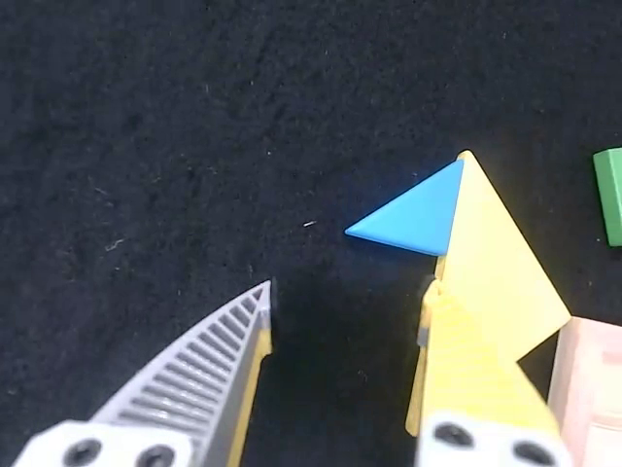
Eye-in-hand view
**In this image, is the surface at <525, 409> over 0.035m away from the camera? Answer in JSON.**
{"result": true}

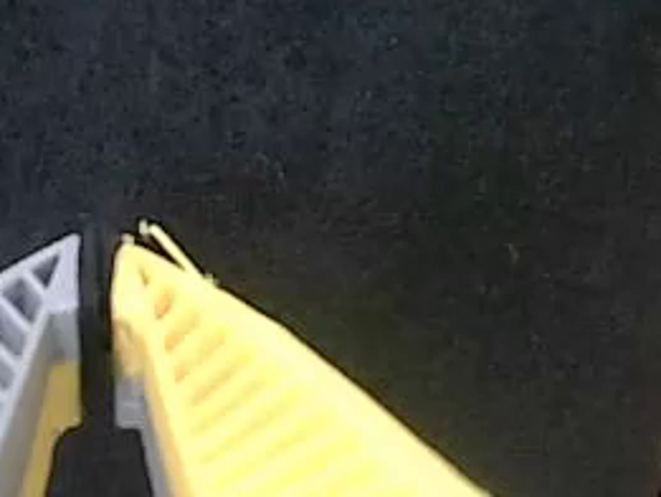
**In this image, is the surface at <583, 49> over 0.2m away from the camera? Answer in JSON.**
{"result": false}

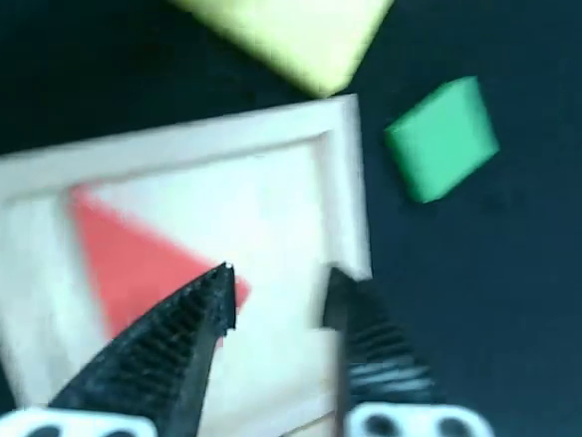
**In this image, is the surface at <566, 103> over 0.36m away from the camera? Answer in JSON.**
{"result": false}

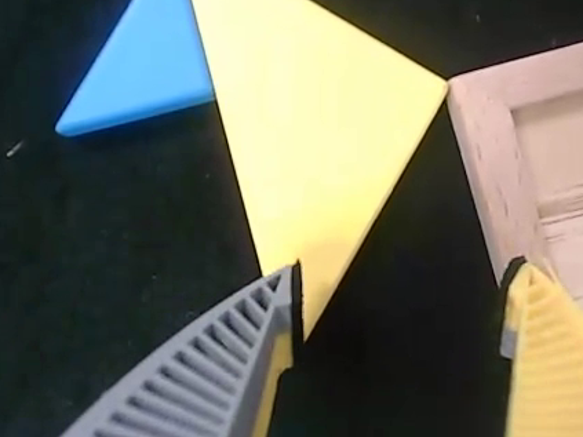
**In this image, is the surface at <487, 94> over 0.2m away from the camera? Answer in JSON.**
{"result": false}

